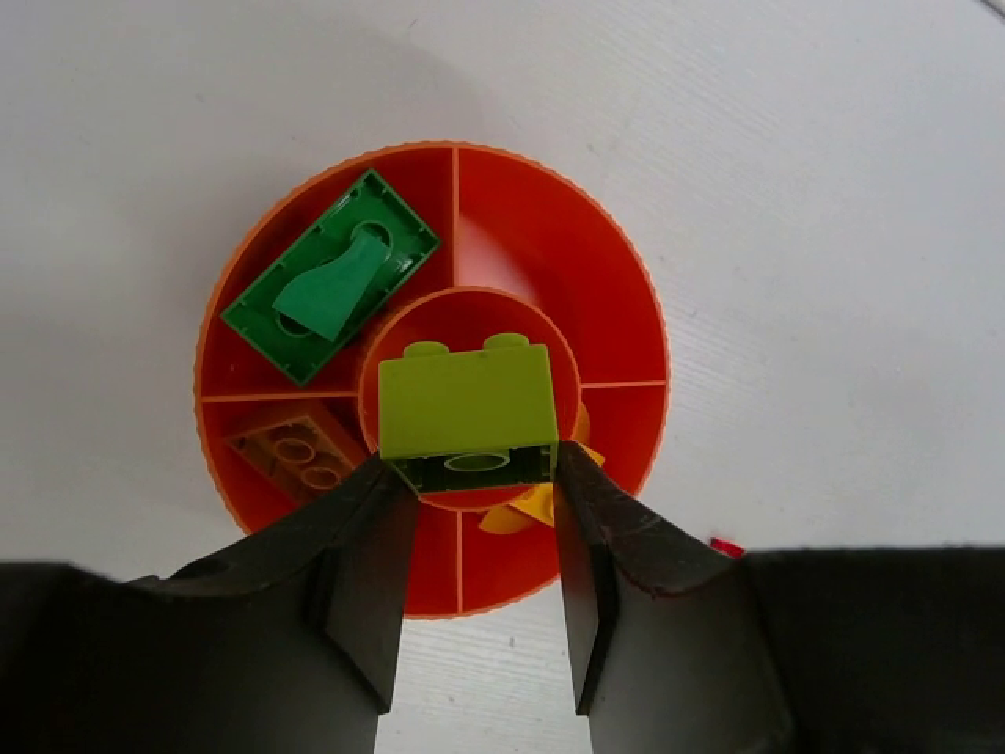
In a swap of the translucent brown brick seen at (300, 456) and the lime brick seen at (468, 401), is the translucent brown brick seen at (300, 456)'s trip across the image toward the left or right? right
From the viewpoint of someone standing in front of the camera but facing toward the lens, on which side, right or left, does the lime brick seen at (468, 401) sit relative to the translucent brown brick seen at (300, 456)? left
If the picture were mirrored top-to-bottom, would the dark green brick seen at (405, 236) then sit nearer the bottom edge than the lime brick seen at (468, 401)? yes
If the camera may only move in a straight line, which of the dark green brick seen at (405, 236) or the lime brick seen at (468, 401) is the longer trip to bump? the dark green brick
